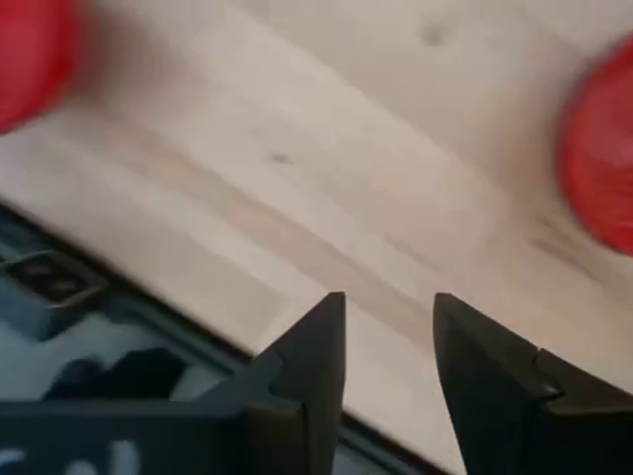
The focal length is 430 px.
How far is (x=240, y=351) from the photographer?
313 mm

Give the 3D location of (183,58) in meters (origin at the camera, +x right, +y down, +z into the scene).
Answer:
(-0.086, -0.117, 0.288)

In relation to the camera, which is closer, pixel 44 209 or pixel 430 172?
pixel 430 172

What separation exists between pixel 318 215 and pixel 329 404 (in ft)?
0.728

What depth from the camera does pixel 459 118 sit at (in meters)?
0.263

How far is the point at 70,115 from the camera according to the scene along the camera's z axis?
0.302m

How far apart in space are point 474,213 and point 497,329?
8.17 inches

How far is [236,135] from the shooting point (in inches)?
11.41

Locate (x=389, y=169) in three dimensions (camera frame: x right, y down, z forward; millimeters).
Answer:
(48, -44, 276)

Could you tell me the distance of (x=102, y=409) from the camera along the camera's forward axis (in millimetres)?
37

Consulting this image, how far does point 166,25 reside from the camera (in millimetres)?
287

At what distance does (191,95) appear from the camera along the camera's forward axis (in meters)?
0.290

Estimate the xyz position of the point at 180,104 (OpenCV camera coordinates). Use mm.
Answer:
(-89, -87, 291)

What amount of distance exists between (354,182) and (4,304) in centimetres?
21.9

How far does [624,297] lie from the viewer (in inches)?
10.28

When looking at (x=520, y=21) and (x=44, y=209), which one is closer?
(x=520, y=21)

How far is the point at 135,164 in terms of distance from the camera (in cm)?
30.0

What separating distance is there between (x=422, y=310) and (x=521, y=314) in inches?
2.59

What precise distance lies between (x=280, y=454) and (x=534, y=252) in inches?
10.50

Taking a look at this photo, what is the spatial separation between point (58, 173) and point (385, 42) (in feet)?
0.776

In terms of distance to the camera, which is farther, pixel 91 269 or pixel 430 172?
pixel 91 269
